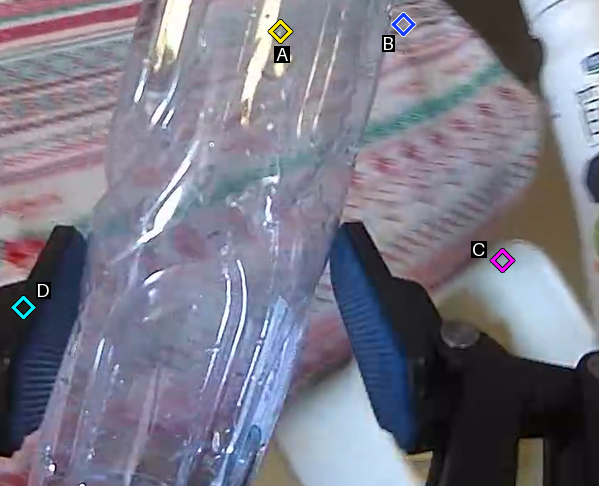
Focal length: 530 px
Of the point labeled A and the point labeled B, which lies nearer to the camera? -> the point labeled A
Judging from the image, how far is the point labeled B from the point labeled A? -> roughly 35.1 centimeters
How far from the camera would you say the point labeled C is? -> roughly 43.5 centimeters
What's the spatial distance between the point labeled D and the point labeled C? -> roughly 41.5 centimeters
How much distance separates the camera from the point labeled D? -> roughly 8.6 centimeters
